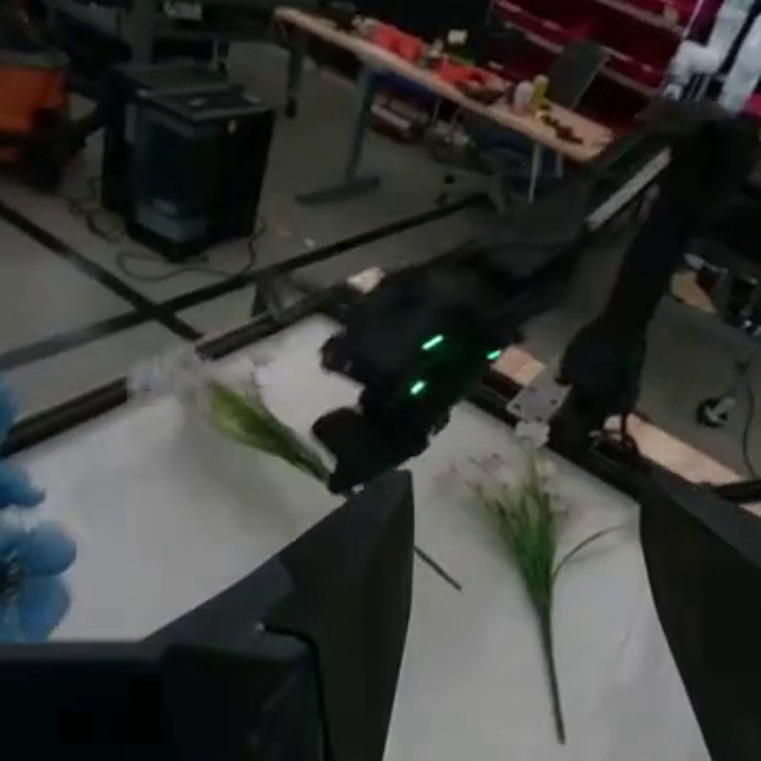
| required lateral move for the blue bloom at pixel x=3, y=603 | left |
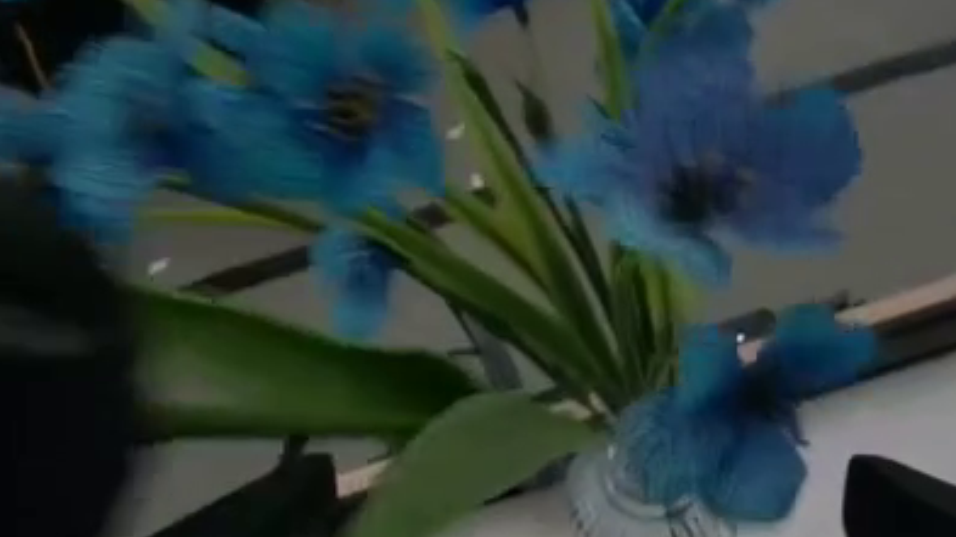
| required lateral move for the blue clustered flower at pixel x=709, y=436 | right |
